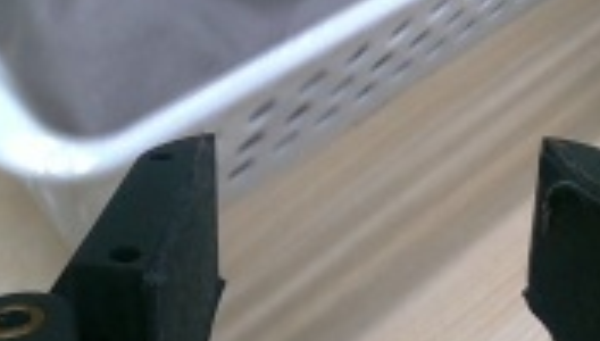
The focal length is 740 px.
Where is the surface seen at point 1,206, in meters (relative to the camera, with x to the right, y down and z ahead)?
(-0.081, 0.010, 0.202)

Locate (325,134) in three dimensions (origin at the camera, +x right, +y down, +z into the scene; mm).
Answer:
(8, -11, 222)

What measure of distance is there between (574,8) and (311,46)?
16.9cm

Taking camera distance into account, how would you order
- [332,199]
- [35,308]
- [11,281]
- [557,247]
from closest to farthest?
[35,308]
[557,247]
[11,281]
[332,199]

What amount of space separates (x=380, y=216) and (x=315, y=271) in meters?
0.027

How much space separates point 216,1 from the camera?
0.226m

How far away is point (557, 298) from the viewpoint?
97 millimetres

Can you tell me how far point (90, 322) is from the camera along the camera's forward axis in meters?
0.075

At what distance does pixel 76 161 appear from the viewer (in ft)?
0.394

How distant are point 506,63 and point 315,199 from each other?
91mm

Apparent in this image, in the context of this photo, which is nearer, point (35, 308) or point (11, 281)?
point (35, 308)

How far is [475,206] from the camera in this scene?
230mm

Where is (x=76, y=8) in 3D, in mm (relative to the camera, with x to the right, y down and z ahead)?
(-63, -46, 210)

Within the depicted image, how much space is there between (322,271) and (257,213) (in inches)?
0.98

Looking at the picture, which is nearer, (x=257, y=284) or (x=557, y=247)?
(x=557, y=247)

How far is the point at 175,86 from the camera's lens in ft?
0.693

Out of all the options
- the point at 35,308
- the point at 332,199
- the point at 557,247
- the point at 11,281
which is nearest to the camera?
the point at 35,308

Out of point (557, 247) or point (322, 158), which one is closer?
point (557, 247)

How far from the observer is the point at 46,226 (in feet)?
0.661

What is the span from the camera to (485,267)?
0.724 feet

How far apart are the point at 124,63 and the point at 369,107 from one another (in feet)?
0.246

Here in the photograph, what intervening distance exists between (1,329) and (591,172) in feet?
0.228

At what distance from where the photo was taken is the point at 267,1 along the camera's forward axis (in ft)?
0.765
